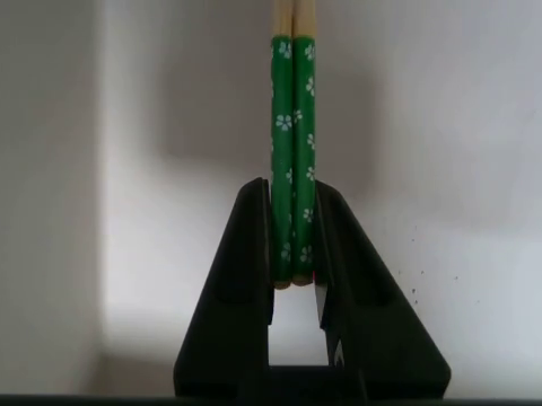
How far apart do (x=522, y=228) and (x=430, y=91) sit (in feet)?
0.22

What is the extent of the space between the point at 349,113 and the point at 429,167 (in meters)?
0.04

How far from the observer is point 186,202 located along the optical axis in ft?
0.53

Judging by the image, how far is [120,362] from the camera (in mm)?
190

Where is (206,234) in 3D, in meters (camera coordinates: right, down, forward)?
(-0.029, 0.014, 0.164)

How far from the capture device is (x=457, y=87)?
142 millimetres

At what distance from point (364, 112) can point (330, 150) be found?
0.065 feet

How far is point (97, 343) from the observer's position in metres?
0.19

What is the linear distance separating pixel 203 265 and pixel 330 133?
0.08m

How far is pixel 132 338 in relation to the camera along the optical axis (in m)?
0.18

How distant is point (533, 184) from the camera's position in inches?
5.82

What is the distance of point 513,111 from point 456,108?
0.82 inches

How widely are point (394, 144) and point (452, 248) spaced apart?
0.05 m

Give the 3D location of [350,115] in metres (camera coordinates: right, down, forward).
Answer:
(0.031, -0.035, 0.147)

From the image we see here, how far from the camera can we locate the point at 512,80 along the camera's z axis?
0.14 metres

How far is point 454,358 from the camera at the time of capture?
0.17m

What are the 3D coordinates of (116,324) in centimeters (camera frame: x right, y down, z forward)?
(-7.7, 6.1, 18.3)

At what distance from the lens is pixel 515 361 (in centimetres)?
16.9
